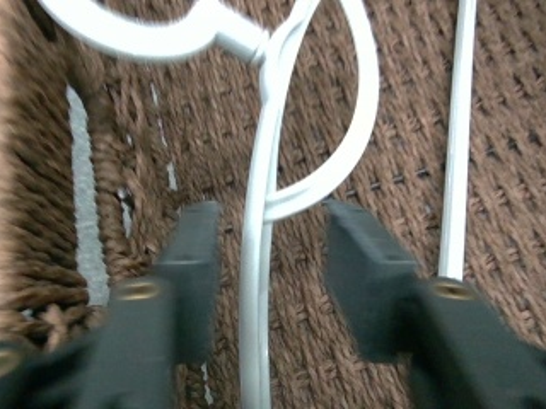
Q1. How much farther off is the surface at (485, 215) than the surface at (161, 285)? Answer in centimeters.
A1. The surface at (485, 215) sits 11.1 centimetres further back.

Q2. Find the distance between the surface at (161, 285) and the surface at (280, 270). Answer in centimeters.
A2. ~10.8 centimetres

Q3. What's farther from the viewpoint: the surface at (352, 213) or the surface at (412, 348)?
A3. I think the surface at (352, 213).

Q4. If I'm looking through this camera, how far away is the surface at (280, 270)? Answer in centimeters.
A4. Around 17.1 centimetres.

Q5. Compared with the surface at (84, 103), is the surface at (296, 261) closer to the camera? (Y/N)
A5. N

